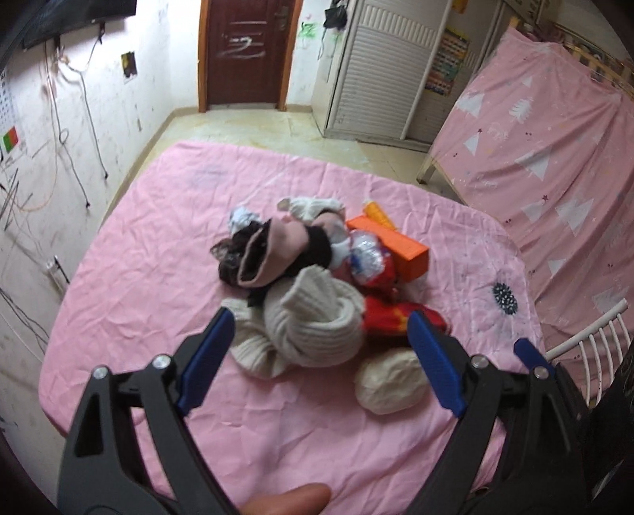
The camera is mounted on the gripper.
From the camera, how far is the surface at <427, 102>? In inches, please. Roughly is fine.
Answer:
roughly 71 in
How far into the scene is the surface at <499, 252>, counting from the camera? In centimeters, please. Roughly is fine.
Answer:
roughly 30 cm
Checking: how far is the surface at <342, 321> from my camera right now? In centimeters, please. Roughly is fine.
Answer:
roughly 13 cm
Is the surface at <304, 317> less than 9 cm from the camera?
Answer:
nope
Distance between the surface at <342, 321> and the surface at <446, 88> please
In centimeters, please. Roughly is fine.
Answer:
roughly 246 cm
